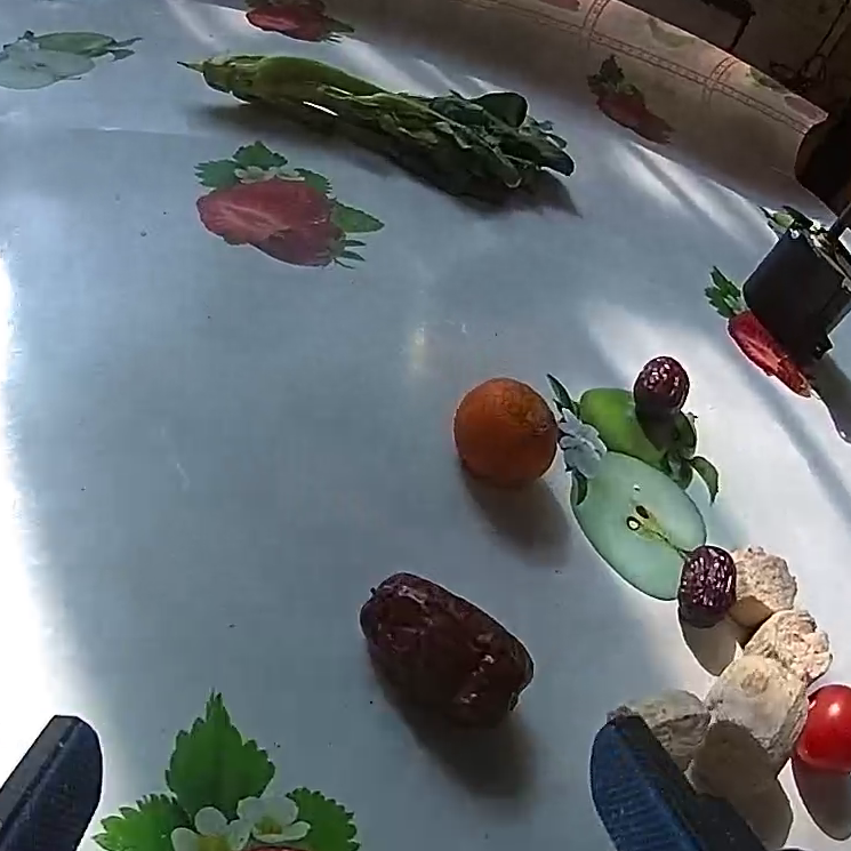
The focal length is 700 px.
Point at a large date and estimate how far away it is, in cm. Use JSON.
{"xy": [446, 649], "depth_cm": 15.6}
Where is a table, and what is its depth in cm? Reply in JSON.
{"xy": [146, 447], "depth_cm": 18.8}
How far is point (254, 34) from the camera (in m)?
0.361
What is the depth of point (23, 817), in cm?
8.2
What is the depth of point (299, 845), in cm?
14.6
